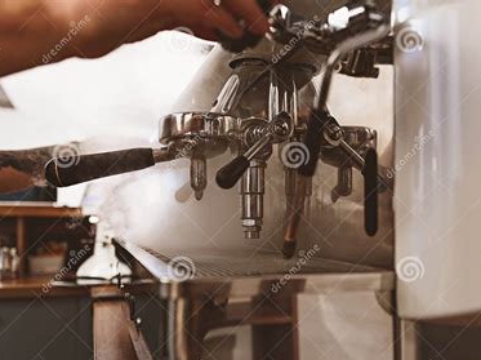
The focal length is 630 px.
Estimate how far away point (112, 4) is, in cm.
79.6
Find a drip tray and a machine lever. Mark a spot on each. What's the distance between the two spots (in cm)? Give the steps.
Drip tray: at (261, 270), depth ~ 67.8 cm
Machine lever: at (97, 165), depth ~ 72.9 cm
Difference in the image plane ~ 22.1 cm
Depth difference = 72.9 - 67.8 = 5.1 cm
Distance = sqrt(difference in the image plane**2 + depth difference**2) = sqrt(22.1**2 + 5.1**2) = 22.7 cm
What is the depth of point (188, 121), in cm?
68.2
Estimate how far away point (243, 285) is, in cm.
61.1
